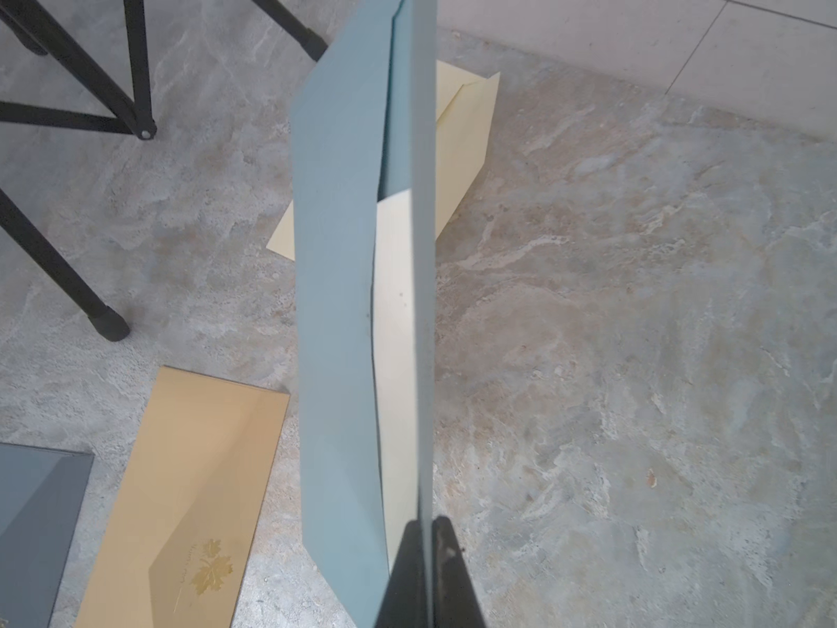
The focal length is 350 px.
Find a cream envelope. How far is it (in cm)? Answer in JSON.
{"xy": [174, 552], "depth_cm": 25.7}
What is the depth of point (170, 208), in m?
0.321
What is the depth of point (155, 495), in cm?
26.6
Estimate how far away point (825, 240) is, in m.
0.285
